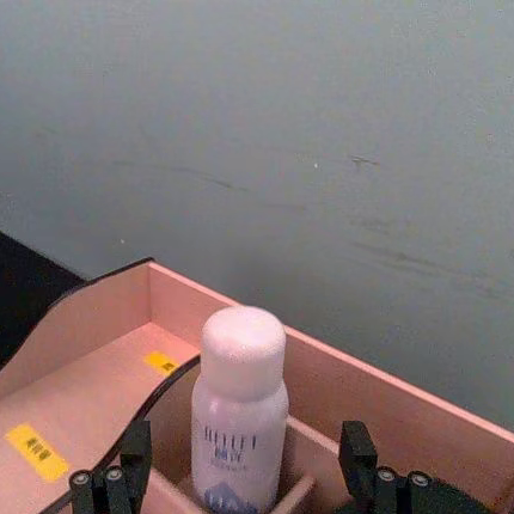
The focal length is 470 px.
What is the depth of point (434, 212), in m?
0.301
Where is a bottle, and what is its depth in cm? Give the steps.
Pixel: (239, 393)
Opposite edges: (191, 417), (286, 417)
Size in pixels = 286 − 191 = 95 px
Actual size ≈ 4.1 cm
Distance from the camera = focal length × actual size / size in pixels = 470 × 4.1 / 95 = 20.3 cm
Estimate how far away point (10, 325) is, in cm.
52.4
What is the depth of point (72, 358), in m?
0.339
